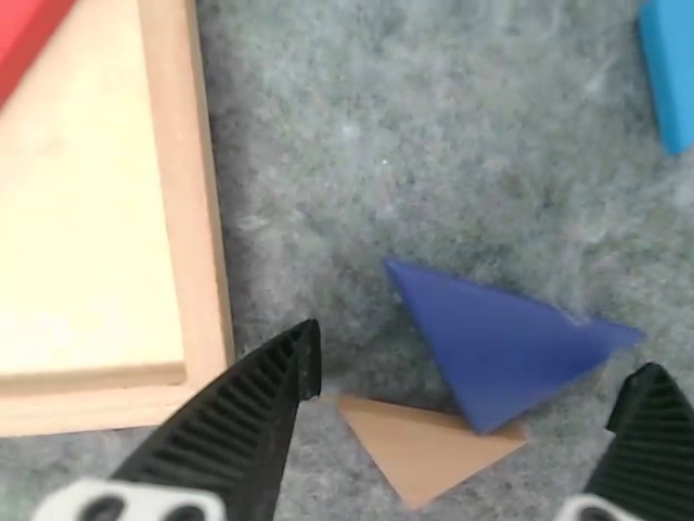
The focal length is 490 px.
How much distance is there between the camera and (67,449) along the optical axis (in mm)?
126

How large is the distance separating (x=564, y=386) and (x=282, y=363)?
73 millimetres

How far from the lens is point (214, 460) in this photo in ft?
0.273

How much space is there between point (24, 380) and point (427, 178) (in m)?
0.109

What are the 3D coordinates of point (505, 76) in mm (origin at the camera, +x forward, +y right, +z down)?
(112, 34, -42)

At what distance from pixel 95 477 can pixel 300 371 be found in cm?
6.5

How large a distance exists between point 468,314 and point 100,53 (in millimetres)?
102

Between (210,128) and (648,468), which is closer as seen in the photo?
(648,468)

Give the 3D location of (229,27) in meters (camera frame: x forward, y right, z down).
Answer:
(0.108, -0.028, -0.051)

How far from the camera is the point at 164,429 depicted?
8.7 centimetres

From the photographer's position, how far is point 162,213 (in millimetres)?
114

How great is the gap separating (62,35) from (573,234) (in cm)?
12.6

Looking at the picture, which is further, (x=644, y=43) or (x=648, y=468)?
(x=644, y=43)

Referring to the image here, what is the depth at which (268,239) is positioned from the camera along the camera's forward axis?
118mm

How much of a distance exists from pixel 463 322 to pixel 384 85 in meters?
0.057

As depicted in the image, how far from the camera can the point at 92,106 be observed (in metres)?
0.110

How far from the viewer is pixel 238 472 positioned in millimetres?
82

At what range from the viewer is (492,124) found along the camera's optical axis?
4.49 inches

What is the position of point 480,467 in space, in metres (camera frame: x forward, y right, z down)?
(0.121, 0.031, 0.051)

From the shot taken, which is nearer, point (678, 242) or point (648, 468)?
point (648, 468)

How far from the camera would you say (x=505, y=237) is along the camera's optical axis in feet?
0.391
